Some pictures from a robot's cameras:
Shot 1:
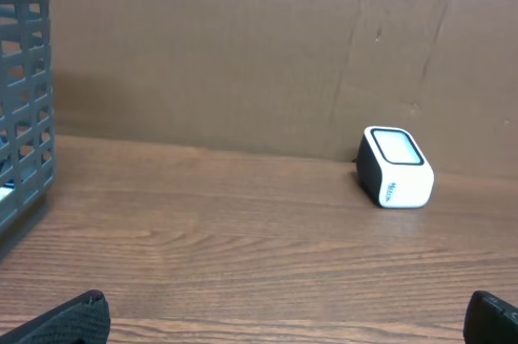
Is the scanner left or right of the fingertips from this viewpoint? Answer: Right.
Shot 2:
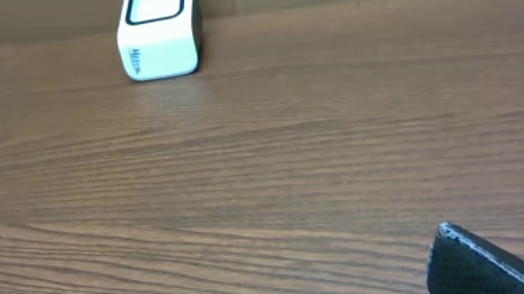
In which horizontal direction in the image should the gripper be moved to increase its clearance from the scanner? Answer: Right.
